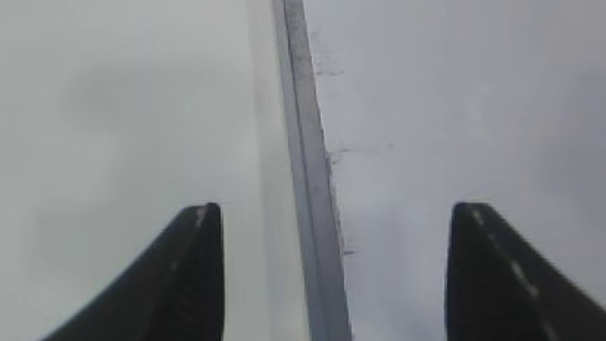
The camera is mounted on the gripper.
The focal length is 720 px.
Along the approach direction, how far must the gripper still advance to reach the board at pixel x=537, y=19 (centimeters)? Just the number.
28.4
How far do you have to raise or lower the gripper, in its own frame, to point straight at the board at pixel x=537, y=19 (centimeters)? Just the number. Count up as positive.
-4.4
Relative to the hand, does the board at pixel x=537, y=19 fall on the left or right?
right
